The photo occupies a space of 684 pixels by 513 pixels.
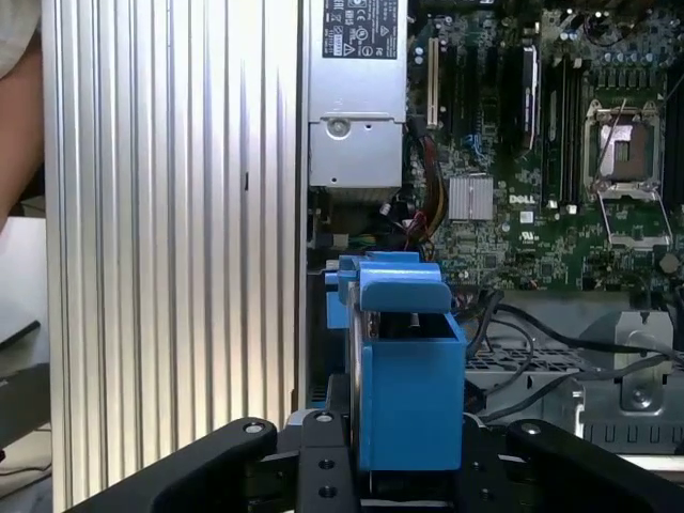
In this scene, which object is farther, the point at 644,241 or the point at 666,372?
the point at 644,241

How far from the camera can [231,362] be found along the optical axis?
45.2cm

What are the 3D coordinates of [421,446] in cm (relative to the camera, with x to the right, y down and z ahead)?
(1.8, 4.1, 9.4)

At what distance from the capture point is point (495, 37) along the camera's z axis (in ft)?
1.38

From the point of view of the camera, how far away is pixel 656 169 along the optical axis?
42.7 cm

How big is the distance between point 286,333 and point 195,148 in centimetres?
22.0

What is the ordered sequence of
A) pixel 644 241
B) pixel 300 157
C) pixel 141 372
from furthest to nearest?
pixel 141 372 → pixel 644 241 → pixel 300 157

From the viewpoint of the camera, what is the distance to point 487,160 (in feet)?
1.40

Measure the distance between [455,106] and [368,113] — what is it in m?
0.18

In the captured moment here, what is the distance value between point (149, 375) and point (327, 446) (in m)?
0.41

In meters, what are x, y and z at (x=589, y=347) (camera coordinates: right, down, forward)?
(0.225, 0.078, 0.380)

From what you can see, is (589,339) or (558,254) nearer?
(589,339)

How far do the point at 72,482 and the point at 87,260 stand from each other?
24.2 centimetres

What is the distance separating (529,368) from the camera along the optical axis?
0.37 meters

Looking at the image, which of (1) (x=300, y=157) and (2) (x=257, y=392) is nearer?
(1) (x=300, y=157)

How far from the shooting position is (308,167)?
0.936 feet

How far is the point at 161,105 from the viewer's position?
1.455 ft

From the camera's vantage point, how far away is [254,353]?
1.482 feet

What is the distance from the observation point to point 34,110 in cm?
48.6

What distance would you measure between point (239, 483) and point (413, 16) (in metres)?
0.45

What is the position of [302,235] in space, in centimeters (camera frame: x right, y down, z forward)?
(-2.5, -1.8, 28.2)

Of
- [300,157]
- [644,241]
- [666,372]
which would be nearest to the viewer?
[300,157]

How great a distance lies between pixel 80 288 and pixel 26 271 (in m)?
0.16
